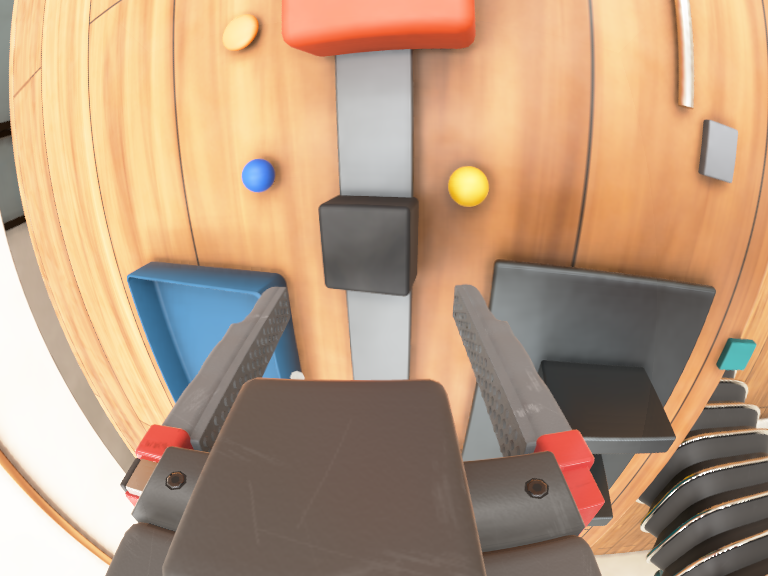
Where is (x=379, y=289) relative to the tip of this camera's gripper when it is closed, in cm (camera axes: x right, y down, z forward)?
(0.4, -0.6, 2.1)

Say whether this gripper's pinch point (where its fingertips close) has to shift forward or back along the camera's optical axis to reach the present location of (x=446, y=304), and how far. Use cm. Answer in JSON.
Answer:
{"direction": "forward", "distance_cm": 5.4}

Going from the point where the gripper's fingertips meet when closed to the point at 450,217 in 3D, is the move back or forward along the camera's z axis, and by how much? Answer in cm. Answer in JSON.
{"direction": "forward", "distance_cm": 2.9}

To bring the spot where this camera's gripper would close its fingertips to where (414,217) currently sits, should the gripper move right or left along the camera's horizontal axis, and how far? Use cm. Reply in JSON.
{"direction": "right", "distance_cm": 2.3}

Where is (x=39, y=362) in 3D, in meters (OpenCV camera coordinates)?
(-0.735, 0.159, 0.469)

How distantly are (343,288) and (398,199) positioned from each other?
0.191 feet

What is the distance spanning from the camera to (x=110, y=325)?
36.0 cm

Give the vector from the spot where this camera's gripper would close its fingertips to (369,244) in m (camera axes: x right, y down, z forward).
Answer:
(-0.001, -0.029, 0.011)

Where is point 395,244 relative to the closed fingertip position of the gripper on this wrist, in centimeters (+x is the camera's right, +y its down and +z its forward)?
(1.2, -2.9, 0.7)

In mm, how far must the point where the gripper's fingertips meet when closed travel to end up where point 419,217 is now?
65

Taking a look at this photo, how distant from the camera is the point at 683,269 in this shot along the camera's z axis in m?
0.166

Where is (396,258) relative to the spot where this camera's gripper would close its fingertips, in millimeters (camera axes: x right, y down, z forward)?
(13, -22, 11)

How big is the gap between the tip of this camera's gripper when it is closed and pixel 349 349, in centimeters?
10.2

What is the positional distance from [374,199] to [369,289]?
0.162ft

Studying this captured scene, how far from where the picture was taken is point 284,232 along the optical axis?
0.230m

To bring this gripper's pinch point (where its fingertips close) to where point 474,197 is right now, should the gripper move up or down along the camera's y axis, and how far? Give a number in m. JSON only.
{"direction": "up", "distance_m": 0.053}

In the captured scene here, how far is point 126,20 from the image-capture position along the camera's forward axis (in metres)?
0.178

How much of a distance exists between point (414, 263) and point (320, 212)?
5.9 centimetres

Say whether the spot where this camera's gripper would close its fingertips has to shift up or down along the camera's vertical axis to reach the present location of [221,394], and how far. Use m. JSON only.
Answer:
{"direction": "down", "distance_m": 0.025}

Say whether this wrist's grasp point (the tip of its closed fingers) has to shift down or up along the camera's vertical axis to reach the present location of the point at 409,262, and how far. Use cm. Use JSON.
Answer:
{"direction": "up", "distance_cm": 2.0}
